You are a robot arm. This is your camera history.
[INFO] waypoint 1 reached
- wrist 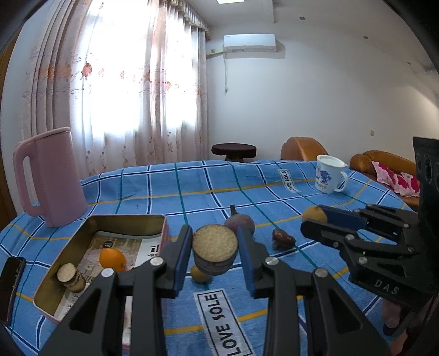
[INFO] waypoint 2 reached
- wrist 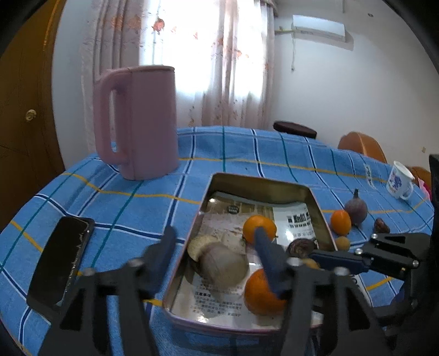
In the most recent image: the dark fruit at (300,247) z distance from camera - 15 cm.
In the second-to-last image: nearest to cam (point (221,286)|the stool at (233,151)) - Point (221,286).
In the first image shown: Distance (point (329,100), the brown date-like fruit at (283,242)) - 278 cm.
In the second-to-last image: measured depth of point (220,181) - 44 cm.
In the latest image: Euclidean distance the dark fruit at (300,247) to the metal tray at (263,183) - 11 cm.
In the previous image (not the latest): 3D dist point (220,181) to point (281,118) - 231 cm.
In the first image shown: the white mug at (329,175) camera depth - 40 cm.
